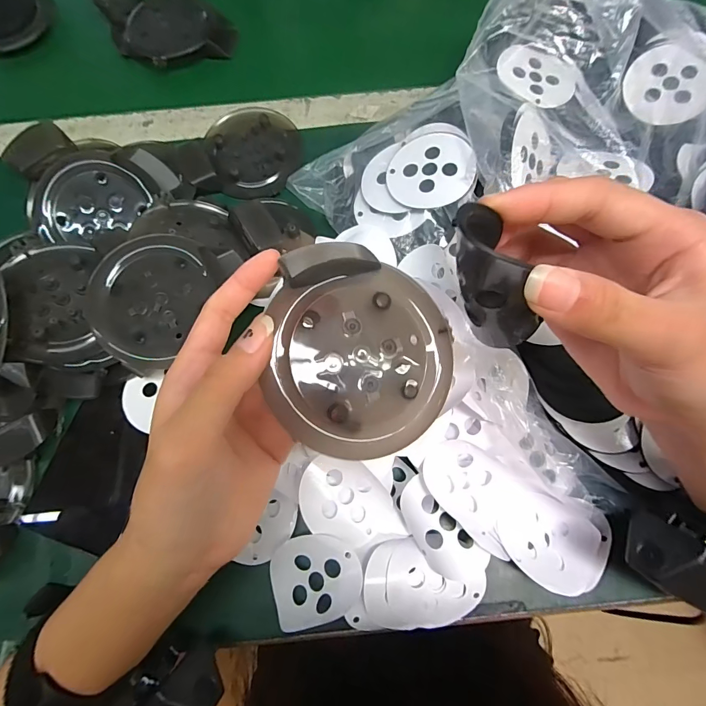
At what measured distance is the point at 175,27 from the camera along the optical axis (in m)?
0.362

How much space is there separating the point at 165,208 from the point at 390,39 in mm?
772

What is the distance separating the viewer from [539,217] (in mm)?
136

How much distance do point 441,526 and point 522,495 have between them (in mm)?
63

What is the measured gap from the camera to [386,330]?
172mm

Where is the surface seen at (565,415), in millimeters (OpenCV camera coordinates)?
(137, 40, 238)

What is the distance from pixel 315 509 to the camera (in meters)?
0.233

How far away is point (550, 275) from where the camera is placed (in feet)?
0.378

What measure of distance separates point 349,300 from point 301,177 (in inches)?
7.51

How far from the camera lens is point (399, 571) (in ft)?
0.727

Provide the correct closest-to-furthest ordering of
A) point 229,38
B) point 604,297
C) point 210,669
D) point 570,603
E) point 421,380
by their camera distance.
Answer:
point 604,297 → point 421,380 → point 210,669 → point 570,603 → point 229,38

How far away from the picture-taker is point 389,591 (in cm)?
21.8

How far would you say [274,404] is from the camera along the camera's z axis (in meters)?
0.158

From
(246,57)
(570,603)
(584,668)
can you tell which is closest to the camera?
(570,603)

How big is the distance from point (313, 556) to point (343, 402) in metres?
0.125

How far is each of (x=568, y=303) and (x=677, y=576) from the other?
164 millimetres

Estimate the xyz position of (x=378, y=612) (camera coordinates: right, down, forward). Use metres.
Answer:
(0.015, 0.153, 0.219)

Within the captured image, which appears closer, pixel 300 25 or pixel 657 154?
pixel 657 154

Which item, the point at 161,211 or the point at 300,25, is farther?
the point at 300,25

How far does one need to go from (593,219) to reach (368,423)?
0.120 metres

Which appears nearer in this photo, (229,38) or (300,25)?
(229,38)

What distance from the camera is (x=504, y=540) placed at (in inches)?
9.13

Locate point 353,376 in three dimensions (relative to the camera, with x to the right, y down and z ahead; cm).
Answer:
(0.0, 1.1, 16.6)
